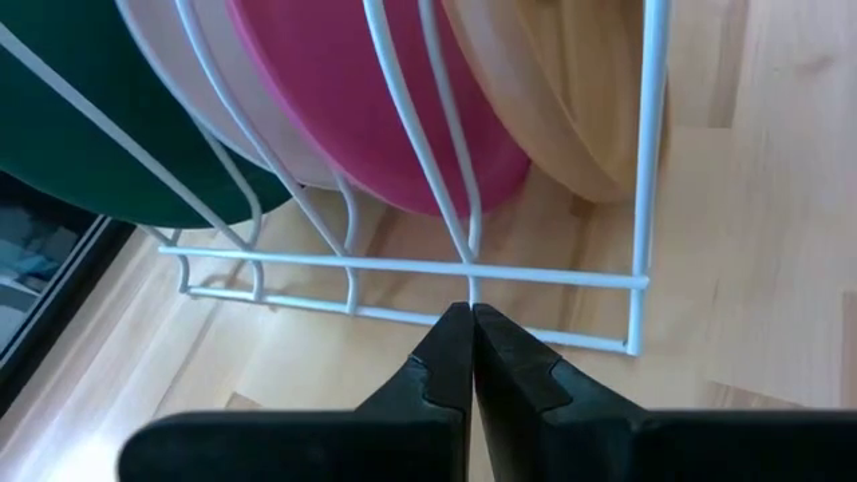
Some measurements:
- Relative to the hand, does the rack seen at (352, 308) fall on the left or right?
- Left!
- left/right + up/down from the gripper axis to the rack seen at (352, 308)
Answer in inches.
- It's 2.2 inches to the left and 2.4 inches down.
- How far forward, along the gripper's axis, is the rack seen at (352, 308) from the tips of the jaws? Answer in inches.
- Something like 4.7 inches.
